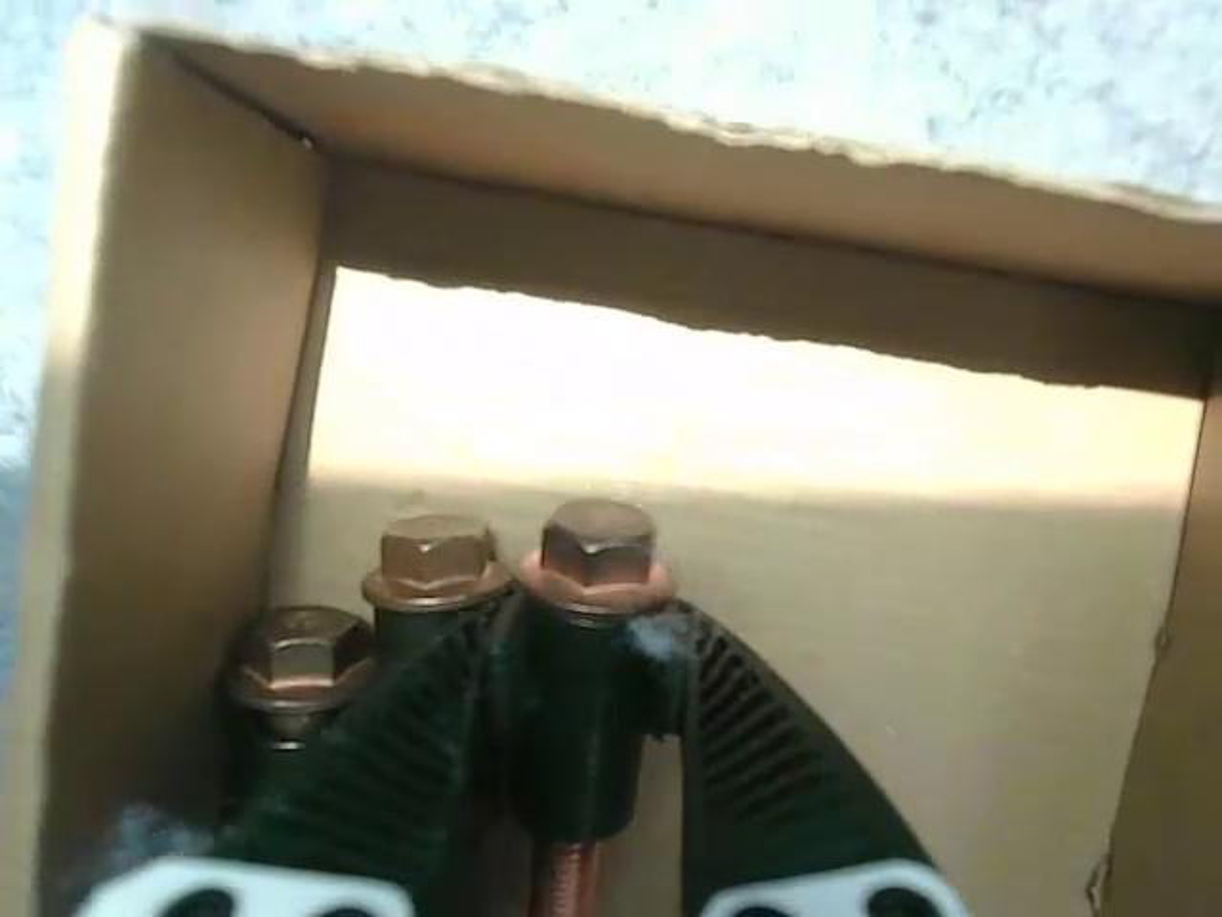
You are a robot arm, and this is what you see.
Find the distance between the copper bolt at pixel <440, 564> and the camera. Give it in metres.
0.115 m.
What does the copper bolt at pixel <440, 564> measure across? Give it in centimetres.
1.6 cm.
